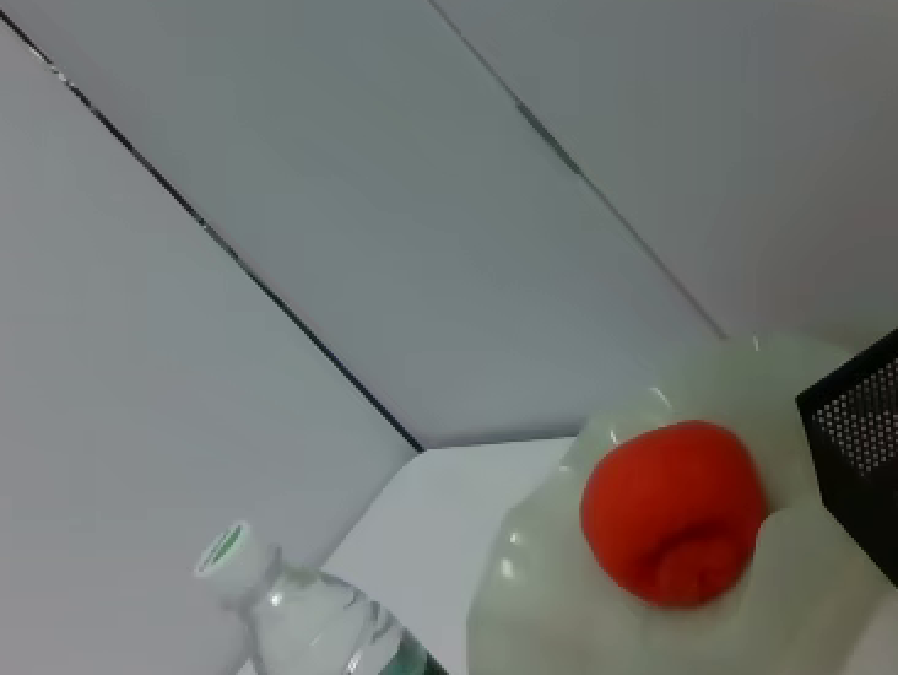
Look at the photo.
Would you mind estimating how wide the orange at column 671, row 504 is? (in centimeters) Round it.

approx. 8cm

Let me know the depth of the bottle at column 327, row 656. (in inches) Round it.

approx. 24in

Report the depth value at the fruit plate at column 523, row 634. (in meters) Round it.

approx. 0.69m

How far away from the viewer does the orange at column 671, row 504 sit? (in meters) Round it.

approx. 0.67m

